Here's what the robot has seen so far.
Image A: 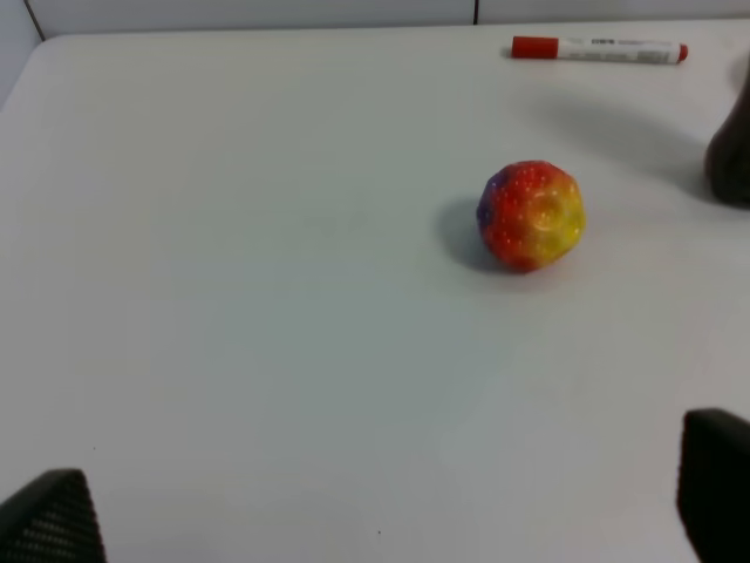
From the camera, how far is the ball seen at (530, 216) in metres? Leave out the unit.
0.427
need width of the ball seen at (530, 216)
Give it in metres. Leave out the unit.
0.063
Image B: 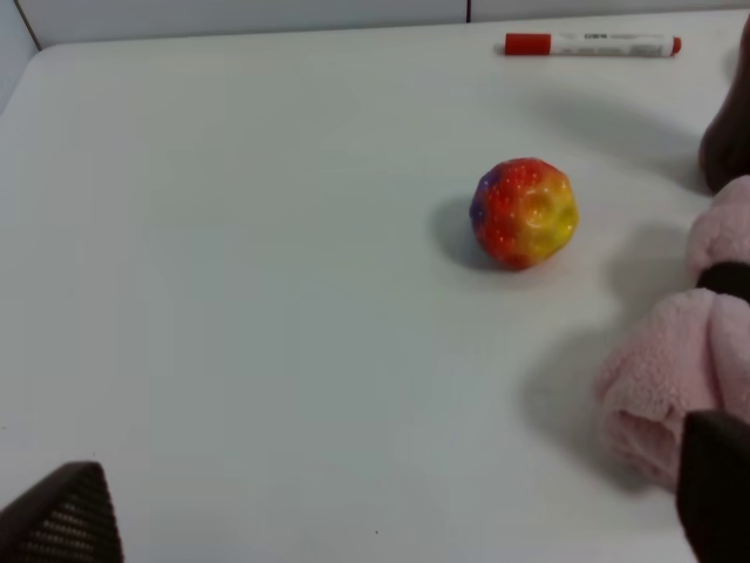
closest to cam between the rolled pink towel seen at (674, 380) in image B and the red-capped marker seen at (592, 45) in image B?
rolled pink towel
